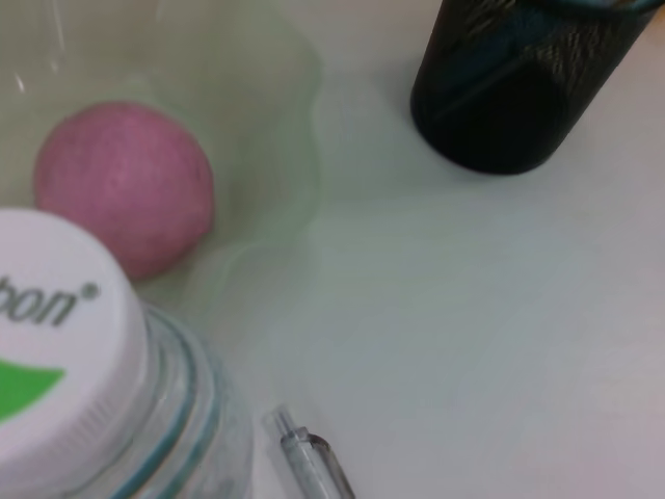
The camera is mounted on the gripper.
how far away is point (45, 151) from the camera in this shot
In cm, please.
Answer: 22.7 centimetres
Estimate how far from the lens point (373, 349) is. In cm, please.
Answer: 25.8 centimetres
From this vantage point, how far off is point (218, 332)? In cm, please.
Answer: 25.4 centimetres
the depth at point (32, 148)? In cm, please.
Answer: 28.5 centimetres
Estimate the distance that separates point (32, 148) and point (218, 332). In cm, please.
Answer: 12.1 centimetres
